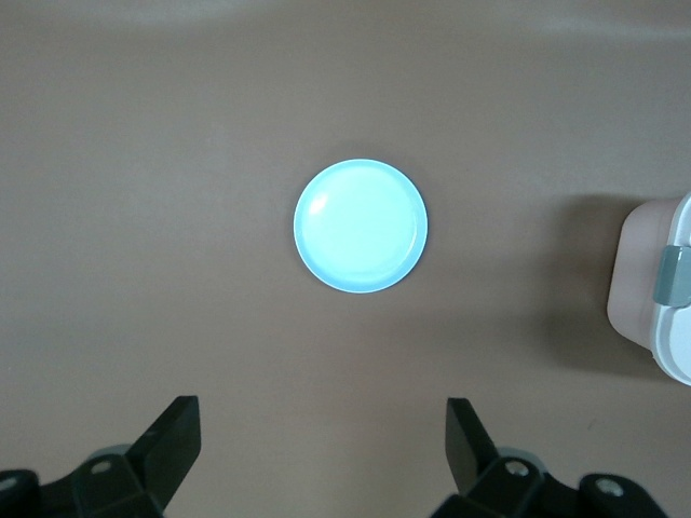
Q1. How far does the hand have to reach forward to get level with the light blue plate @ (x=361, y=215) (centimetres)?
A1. 43.9 cm

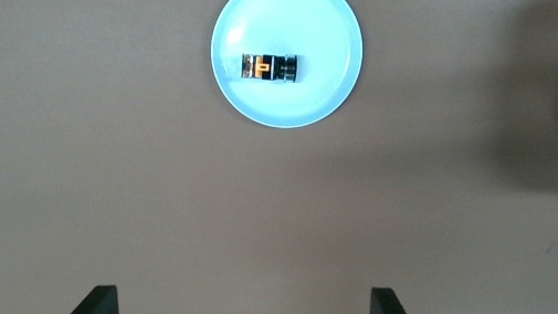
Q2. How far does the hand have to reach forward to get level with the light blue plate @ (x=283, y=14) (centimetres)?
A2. 38.2 cm

